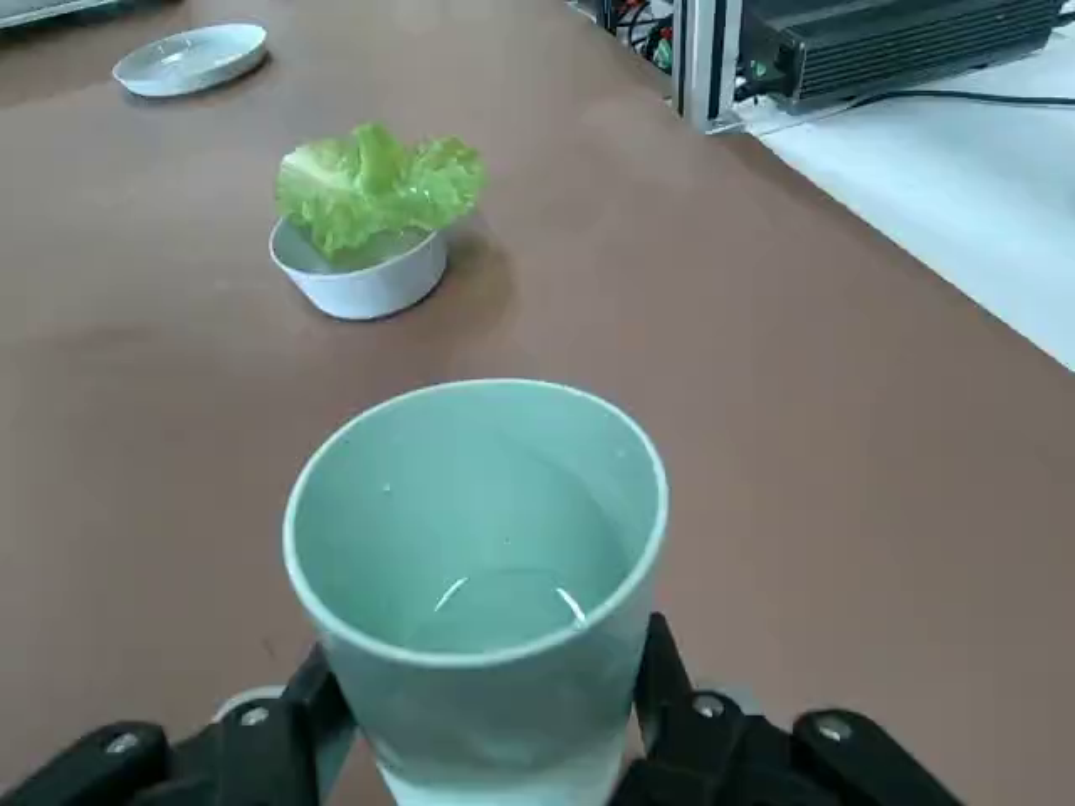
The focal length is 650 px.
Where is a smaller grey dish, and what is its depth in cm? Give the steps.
Position in the image: (356, 279)
Endpoints: (277, 265), (441, 279)
Span in pixels = √((441 - 277)² + (279 - 265)²) = 165 px
Physical span ≈ 10.2 cm
Depth = focal length · physical span / span in pixels = 650 · 10.2 / 165 = 40.2 cm
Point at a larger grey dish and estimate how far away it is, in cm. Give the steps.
Position in the image: (192, 57)
Endpoints: (120, 82), (265, 41)
Span in pixels = √((265 - 120)² + (82 - 41)²) = 151 px
Physical span ≈ 17.3 cm
Depth = focal length · physical span / span in pixels = 650 · 17.3 / 151 = 74.5 cm
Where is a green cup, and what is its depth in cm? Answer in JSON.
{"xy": [477, 578], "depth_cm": 16.3}
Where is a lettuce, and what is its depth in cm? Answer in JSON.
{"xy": [378, 185], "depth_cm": 43.9}
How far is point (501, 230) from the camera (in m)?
0.48
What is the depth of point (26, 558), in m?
0.33
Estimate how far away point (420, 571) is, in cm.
15.2
